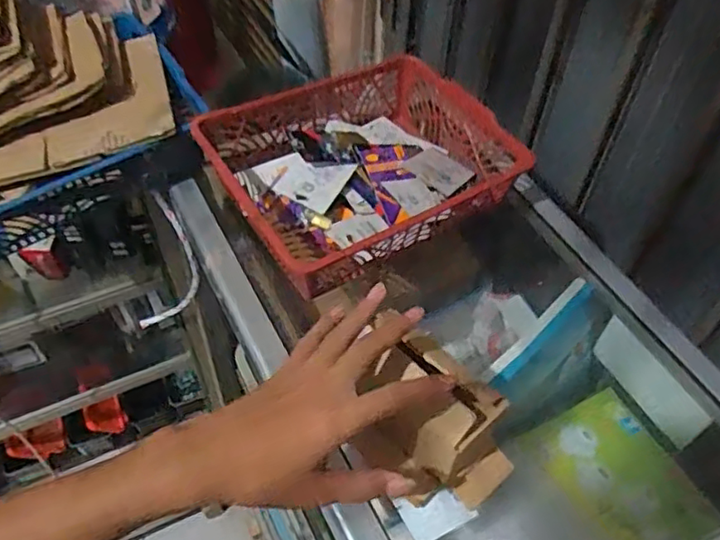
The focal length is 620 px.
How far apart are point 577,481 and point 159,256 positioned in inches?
25.90

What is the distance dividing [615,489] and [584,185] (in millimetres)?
481

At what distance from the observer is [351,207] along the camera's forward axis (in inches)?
26.33

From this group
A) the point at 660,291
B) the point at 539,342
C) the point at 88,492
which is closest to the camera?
the point at 88,492

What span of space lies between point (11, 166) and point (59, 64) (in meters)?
0.116

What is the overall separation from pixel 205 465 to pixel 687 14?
28.49 inches

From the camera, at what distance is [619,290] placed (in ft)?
2.082

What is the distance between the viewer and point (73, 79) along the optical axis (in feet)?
2.083

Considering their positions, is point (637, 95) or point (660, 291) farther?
point (660, 291)

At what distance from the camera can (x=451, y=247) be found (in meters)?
0.818

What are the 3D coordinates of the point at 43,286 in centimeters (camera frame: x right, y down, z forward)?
(-46.6, 2.5, 92.7)

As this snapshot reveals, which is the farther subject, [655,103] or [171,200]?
[655,103]

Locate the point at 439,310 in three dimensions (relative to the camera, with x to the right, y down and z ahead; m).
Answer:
(0.107, 0.056, 0.827)

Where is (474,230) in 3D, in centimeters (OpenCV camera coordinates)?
(14.9, -5.0, 80.4)

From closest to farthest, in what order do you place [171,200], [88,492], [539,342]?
[88,492] → [539,342] → [171,200]

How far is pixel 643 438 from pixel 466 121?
40.8cm

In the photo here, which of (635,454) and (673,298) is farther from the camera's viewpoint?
(673,298)

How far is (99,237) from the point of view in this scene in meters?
0.887

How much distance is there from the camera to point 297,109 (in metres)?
0.704

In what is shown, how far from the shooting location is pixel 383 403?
39.1 cm

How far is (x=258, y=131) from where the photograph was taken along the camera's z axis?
0.700 metres

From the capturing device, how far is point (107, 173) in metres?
0.646

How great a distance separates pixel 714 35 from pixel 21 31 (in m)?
0.751
